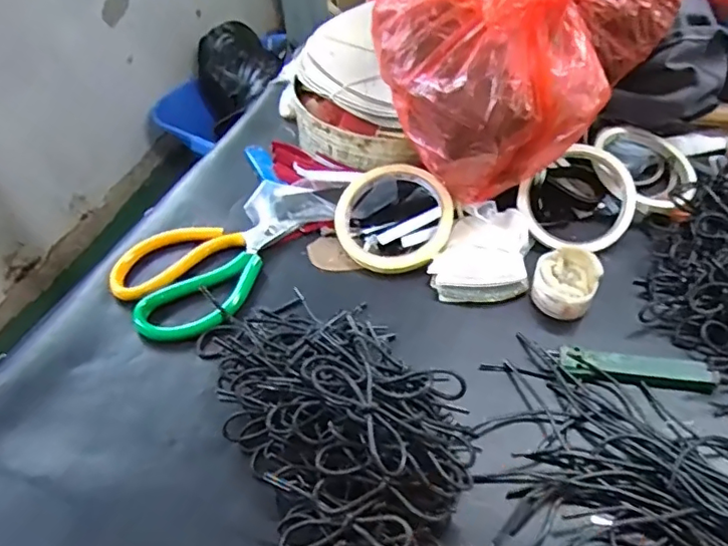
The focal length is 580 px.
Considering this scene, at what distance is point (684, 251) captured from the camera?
1.442ft

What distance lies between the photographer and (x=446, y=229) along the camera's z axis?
0.457m

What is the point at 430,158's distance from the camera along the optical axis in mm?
458

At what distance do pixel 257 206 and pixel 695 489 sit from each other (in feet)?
1.221

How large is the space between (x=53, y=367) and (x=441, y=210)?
299 mm

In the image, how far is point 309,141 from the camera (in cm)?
53.1

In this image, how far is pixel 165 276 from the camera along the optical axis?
45.6 centimetres

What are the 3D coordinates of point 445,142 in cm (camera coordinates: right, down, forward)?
(6.2, -9.9, 43.5)

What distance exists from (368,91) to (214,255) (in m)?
0.189

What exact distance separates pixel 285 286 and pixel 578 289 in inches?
8.58

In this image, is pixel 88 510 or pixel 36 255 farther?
pixel 36 255

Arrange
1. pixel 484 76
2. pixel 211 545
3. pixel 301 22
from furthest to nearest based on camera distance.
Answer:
1. pixel 301 22
2. pixel 484 76
3. pixel 211 545

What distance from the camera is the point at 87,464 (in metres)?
0.359

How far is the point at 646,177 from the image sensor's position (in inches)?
20.07

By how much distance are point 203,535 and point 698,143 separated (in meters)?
0.526

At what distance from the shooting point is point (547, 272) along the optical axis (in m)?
0.415

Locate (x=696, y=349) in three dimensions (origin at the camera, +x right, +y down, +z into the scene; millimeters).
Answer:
(233, 54, 391)

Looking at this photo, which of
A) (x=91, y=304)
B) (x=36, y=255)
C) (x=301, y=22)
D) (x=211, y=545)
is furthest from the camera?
(x=36, y=255)

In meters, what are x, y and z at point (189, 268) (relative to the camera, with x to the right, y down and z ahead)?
(-0.136, -0.004, 0.466)

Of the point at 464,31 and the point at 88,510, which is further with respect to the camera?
the point at 464,31

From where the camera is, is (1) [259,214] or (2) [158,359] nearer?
(2) [158,359]

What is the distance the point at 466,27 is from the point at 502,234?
157 millimetres

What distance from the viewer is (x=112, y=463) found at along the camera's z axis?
14.19 inches
